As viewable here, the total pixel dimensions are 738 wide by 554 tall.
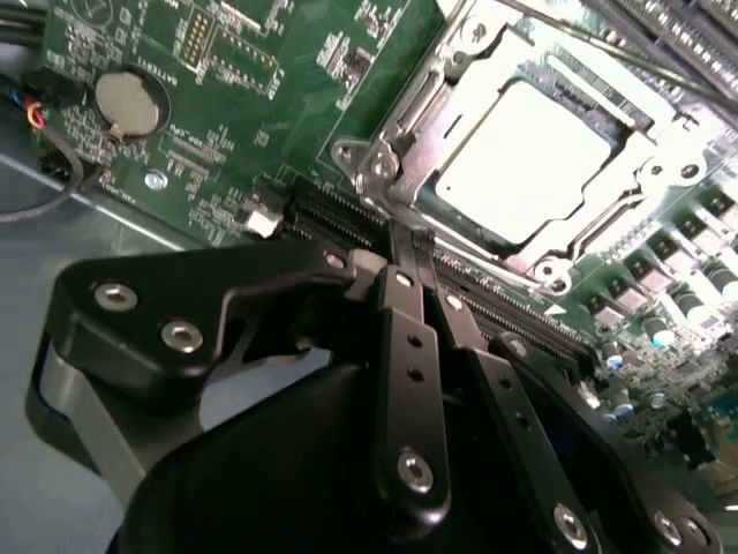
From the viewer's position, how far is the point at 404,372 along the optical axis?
82 millimetres

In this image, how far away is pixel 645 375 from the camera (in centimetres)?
19.7

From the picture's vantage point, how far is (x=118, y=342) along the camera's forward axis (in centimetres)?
6.7

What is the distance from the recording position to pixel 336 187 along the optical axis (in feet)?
0.520

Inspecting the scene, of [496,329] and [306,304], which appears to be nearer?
[306,304]

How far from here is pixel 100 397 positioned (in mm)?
68

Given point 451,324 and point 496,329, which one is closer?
point 451,324

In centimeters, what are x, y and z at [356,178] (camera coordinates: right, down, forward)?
(-0.4, -3.2, 15.0)

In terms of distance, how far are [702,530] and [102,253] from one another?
17.4cm

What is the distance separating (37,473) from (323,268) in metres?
0.247

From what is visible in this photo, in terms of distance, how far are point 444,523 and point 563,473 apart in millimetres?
23

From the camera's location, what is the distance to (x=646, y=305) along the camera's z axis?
175 mm

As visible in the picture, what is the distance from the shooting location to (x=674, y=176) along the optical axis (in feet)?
0.464

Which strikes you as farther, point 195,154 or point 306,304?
point 195,154

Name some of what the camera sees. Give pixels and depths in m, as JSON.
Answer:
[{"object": "cpu cover", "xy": [623, 196], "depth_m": 0.147}, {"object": "round coin battery", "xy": [130, 103], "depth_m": 0.141}]

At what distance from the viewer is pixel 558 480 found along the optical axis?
72mm

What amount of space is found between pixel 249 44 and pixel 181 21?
20 mm

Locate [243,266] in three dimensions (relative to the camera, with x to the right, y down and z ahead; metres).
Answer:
(-0.026, -0.002, 0.096)
